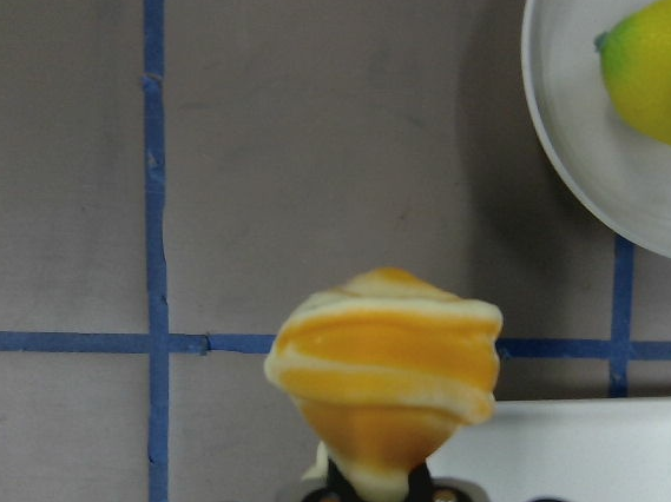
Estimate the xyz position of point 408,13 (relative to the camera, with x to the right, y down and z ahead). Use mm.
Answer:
(36, -118, 274)

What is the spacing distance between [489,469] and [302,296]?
0.432 ft

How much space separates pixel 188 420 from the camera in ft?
0.92

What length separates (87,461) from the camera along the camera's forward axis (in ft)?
0.92

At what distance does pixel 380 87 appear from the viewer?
0.904 feet

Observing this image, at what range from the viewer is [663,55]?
0.746 feet

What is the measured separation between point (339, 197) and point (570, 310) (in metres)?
0.13

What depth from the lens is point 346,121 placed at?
0.28 meters

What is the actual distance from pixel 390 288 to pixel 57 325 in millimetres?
218

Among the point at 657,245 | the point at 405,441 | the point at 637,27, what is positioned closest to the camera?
the point at 405,441

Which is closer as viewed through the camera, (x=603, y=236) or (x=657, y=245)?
(x=657, y=245)

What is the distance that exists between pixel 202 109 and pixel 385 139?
3.65 inches

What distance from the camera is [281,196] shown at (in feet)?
0.91

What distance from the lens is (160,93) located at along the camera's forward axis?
273mm

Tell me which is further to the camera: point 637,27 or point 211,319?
point 211,319

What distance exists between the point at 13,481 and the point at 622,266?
1.096 feet

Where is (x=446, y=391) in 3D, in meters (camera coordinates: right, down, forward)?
(0.024, 0.030, 0.116)

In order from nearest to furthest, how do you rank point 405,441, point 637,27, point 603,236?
point 405,441, point 637,27, point 603,236

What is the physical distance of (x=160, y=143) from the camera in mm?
275

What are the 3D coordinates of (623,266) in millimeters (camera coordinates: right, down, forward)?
(148, 8, 283)

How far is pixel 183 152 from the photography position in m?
0.28

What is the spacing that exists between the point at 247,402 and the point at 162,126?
0.481 feet

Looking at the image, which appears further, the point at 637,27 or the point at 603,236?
the point at 603,236
